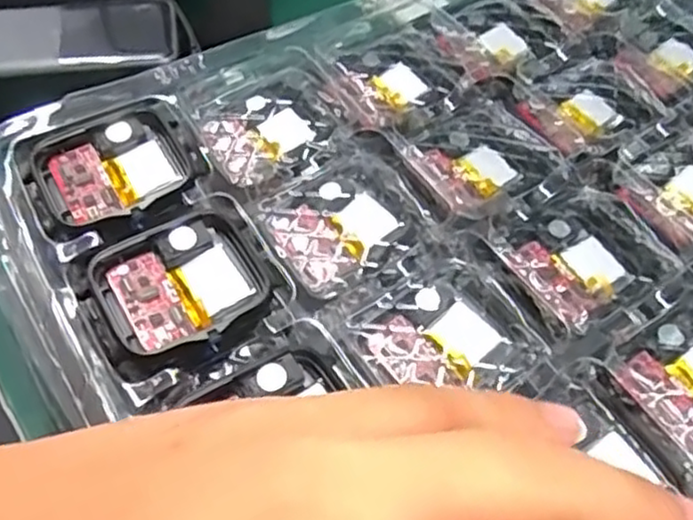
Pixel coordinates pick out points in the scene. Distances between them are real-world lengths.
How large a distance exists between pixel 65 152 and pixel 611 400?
0.177 meters

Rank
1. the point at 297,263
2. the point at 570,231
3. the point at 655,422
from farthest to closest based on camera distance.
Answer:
the point at 570,231 → the point at 297,263 → the point at 655,422

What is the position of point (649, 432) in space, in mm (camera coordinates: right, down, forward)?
(80, 45, 185)

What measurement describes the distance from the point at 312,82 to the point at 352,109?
23mm

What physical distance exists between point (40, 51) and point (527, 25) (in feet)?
0.737

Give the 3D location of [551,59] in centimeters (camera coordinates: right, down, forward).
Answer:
(8.0, -7.8, 27.3)

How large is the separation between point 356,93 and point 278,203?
0.058 m

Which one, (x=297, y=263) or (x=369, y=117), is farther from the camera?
(x=369, y=117)

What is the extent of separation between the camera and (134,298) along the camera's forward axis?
19.0 centimetres

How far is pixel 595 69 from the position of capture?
27.4 cm

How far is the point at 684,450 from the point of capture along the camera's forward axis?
7.18 inches

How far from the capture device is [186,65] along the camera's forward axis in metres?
0.246

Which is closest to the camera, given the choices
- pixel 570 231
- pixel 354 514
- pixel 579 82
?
pixel 354 514

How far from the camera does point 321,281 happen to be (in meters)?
0.209

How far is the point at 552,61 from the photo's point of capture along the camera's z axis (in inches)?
10.74

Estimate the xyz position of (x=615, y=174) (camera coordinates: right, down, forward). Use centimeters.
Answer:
(9.0, -2.8, 23.5)

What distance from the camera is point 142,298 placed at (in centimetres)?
19.0

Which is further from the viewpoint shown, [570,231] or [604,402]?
[570,231]

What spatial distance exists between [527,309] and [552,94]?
99 millimetres

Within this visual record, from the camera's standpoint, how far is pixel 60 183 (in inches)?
8.46

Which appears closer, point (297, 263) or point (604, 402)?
point (604, 402)

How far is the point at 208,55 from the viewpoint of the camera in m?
0.250
